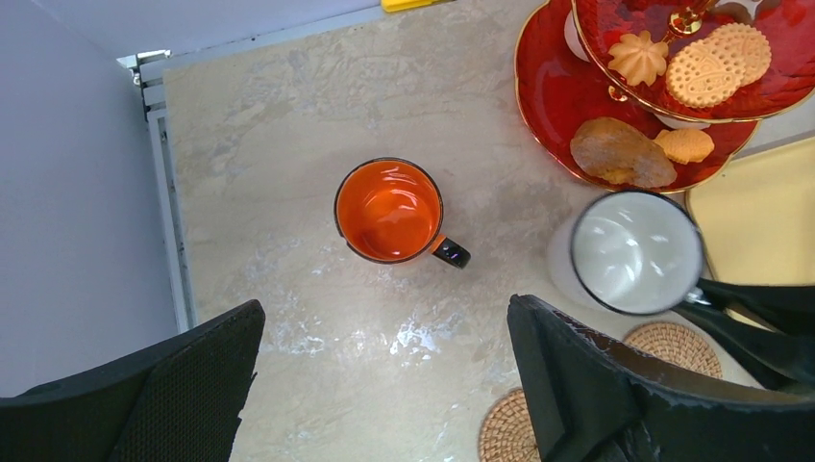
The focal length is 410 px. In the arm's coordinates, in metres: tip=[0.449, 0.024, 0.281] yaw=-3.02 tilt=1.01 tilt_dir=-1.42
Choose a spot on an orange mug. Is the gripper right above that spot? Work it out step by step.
Orange mug: at (388, 209)
Where the gripper would land: (418, 308)
Offset right in the picture ≈ -0.030 m
Offset up in the picture ≈ 0.099 m
Picture right, in the arm's axes = (cos(yaw), sin(yaw)) = (cos(-3.02), sin(-3.02)) = (-0.993, -0.121)
Picture up, in the arm's axes = (-sin(yaw), cos(yaw)) = (0.121, -0.993)
Move = offset right · picture right + offset up · picture up = -0.030 · (-0.993, -0.121) + 0.099 · (0.121, -0.993) = (0.042, -0.095) m
New position = tip + move = (0.449, 0.024) + (0.042, -0.095) = (0.491, -0.071) m
Distance to move = √(0.042² + (-0.095)²) = 0.104 m
Lined up (within 0.02 m)? 0.104 ≥ 0.02, so no
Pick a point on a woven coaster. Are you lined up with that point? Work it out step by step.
Woven coaster: at (666, 341)
Where the gripper would land: (418, 308)
Offset right in the picture ≈ 0.237 m
Offset up in the picture ≈ -0.030 m
Picture right, in the arm's axes = (cos(yaw), sin(yaw)) = (cos(-3.02), sin(-3.02)) = (-0.993, -0.121)
Picture up, in the arm's axes = (-sin(yaw), cos(yaw)) = (0.121, -0.993)
Move = offset right · picture right + offset up · picture up = 0.237 · (-0.993, -0.121) + (-0.030) · (0.121, -0.993) = (-0.239, 0.001) m
New position = tip + move = (0.449, 0.024) + (-0.239, 0.001) = (0.210, 0.025) m
Distance to move = √((-0.239)² + 0.001²) = 0.239 m
Lined up (within 0.02 m)? 0.239 ≥ 0.02, so no
